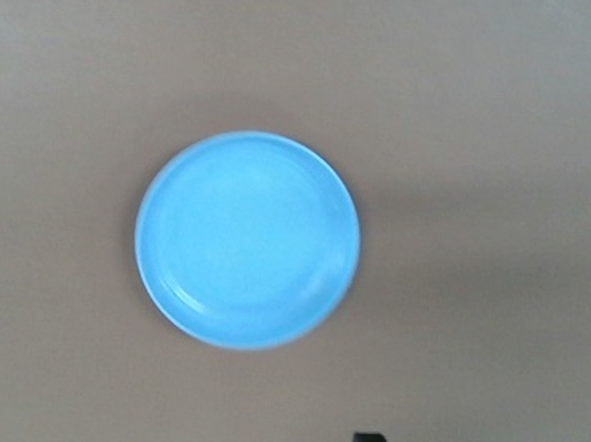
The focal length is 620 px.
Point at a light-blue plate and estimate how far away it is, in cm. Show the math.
Pixel: (249, 233)
Endpoints: (147, 290), (346, 190)
Apparent size = sqrt((346 - 147)^2 + (290 - 190)^2) = 223 px
True size: about 19.9 cm
Distance = focal length * true size / apparent size = 620 * 19.9 / 223 = 55.3 cm
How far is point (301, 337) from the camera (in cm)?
59.4
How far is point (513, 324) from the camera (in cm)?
59.6
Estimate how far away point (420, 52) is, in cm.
54.3
